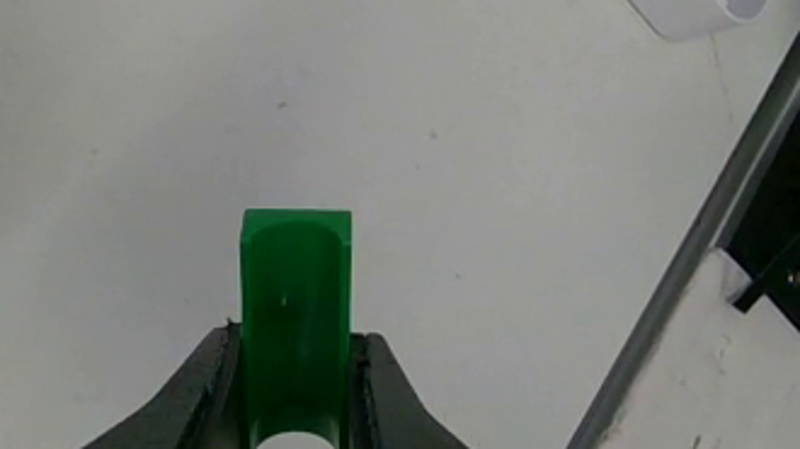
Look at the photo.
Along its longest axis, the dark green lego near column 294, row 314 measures 3.4 centimeters.
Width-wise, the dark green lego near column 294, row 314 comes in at 1.6 centimeters.
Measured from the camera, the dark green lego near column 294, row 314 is 13.9 centimeters away.
